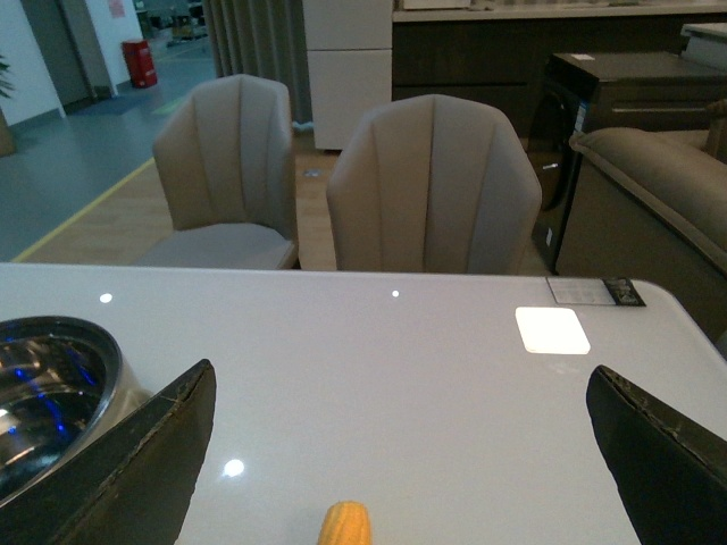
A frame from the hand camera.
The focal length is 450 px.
distance the spot at pixel (481, 139) to the pot at (51, 386): 909 millimetres
distance the spot at pixel (669, 443) to the spot at pixel (531, 175): 1002 millimetres
distance the spot at pixel (546, 341) to the spot at pixel (645, 488): 603 millimetres
distance the spot at pixel (393, 131) to the spot at pixel (537, 192): 350 millimetres
the pot at (51, 386) camera depth: 456 millimetres
